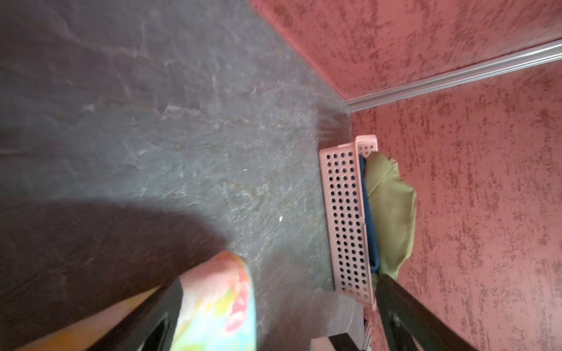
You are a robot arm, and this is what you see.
[request] Is the basket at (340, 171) at a distance of less than 40 cm from the tips of the gripper fingers?
[reply] yep
